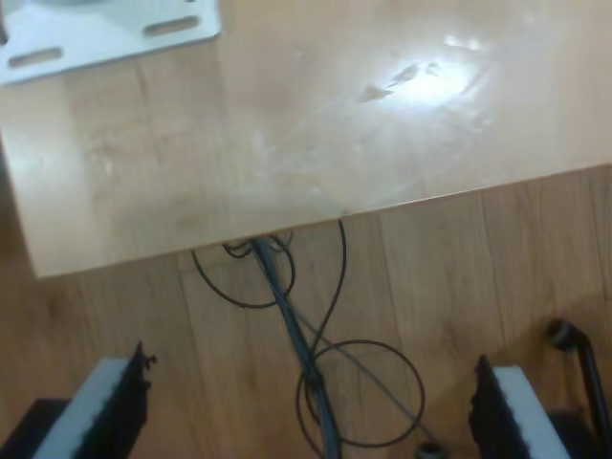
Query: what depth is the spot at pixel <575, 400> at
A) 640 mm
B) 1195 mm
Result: B) 1195 mm
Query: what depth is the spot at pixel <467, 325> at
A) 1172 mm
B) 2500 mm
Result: A) 1172 mm
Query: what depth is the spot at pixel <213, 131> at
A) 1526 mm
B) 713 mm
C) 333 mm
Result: C) 333 mm
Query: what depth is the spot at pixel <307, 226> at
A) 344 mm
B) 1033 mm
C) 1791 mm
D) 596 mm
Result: A) 344 mm
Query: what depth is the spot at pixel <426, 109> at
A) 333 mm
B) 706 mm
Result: A) 333 mm
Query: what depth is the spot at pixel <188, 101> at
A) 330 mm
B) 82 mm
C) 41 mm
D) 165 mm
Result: A) 330 mm
